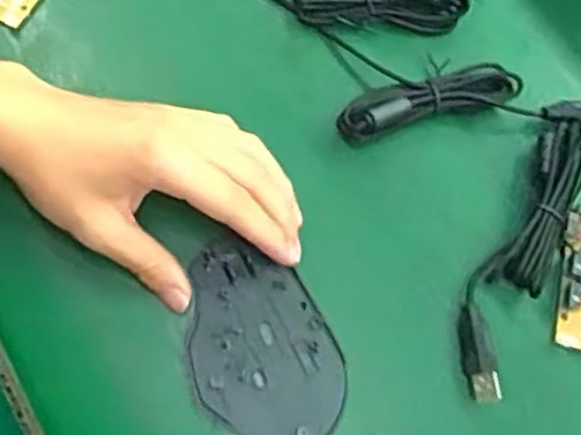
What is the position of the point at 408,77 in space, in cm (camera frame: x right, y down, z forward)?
(6.7, -8.1, 43.5)

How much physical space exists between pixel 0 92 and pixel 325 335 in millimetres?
204

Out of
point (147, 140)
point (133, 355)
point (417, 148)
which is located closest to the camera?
point (147, 140)

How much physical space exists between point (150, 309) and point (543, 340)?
0.205 m

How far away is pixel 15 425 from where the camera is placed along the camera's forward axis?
14.69 inches

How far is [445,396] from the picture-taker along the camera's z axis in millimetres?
394

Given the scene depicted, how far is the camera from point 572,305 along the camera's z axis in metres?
0.407

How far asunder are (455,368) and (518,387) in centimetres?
3.2

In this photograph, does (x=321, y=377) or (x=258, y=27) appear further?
(x=258, y=27)

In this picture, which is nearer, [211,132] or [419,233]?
[211,132]

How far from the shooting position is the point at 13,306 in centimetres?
39.0

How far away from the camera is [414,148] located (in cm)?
43.2

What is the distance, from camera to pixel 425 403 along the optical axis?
393mm

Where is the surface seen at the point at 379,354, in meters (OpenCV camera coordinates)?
(0.045, 0.070, 0.398)

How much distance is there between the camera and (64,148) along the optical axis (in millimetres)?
346

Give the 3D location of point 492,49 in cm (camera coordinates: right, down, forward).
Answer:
(12.1, -10.1, 45.4)

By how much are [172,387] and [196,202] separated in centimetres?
9.8

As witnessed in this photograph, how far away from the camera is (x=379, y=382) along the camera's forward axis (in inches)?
15.54

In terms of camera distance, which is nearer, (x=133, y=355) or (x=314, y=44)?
(x=133, y=355)

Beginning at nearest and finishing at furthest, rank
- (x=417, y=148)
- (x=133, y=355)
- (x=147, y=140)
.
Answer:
(x=147, y=140)
(x=133, y=355)
(x=417, y=148)

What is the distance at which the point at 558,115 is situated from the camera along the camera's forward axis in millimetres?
431

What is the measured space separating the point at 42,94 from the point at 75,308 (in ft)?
0.371

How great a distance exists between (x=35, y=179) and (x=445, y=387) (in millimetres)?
229
